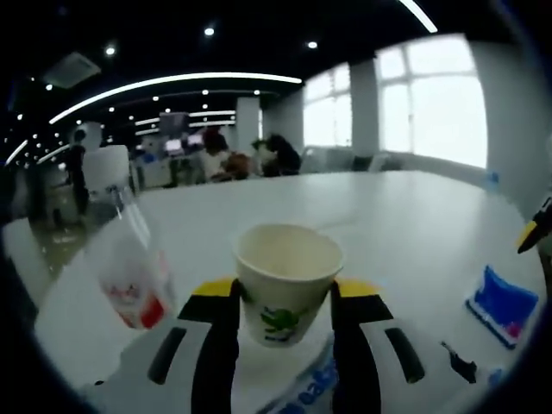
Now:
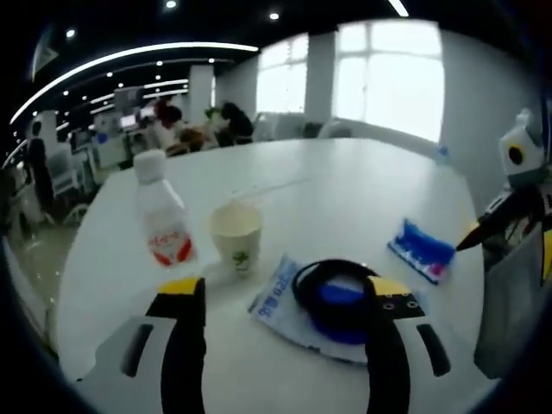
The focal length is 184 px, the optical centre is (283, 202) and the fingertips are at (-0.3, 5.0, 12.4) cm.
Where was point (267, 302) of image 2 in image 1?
[286, 411]
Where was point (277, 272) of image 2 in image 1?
[313, 367]
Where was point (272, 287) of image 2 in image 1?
[299, 392]
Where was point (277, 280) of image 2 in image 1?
[310, 381]
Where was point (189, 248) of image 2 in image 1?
[161, 312]
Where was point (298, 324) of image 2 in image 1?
out of view
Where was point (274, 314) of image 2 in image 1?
out of view
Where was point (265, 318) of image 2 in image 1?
out of view
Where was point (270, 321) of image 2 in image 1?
out of view
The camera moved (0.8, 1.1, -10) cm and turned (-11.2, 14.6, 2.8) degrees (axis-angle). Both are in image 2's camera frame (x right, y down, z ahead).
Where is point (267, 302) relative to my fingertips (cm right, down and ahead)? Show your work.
Same point in image 1: (286, 411)
Lens distortion: too large to triangulate
Depth ≈ 18.0 cm
Right of the camera ≈ -1.8 cm
Down from the camera ≈ 11.1 cm
From the fingertips = (right, down, depth) - fingertips = (-1.8, 11.1, 18.0) - (-0.3, 5.0, 12.4) = (-1.5, 6.1, 5.6) cm
Would the fingertips close on that exact spot? no
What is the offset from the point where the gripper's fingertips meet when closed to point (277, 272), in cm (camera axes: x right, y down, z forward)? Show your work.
Same point in image 1: (313, 367)
Lens distortion: too large to triangulate
Depth ≈ 21.4 cm
Right of the camera ≈ -0.8 cm
Down from the camera ≈ 8.7 cm
From the fingertips = (right, down, depth) - fingertips = (-0.8, 8.7, 21.4) - (-0.3, 5.0, 12.4) = (-0.5, 3.7, 9.0) cm
Would the fingertips close on that exact spot? no
